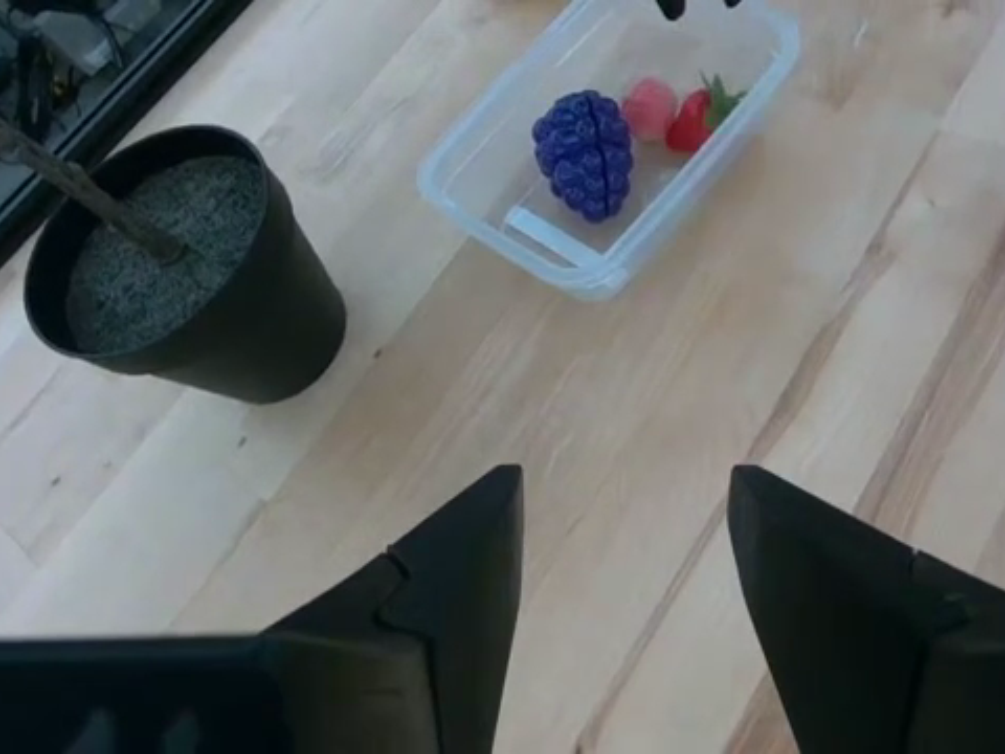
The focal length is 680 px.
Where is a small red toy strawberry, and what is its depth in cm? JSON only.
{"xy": [704, 107], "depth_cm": 33.5}
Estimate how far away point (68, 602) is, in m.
0.341
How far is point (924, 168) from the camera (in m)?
0.325
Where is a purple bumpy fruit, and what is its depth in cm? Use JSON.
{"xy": [585, 143], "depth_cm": 32.5}
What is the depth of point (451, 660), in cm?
6.4
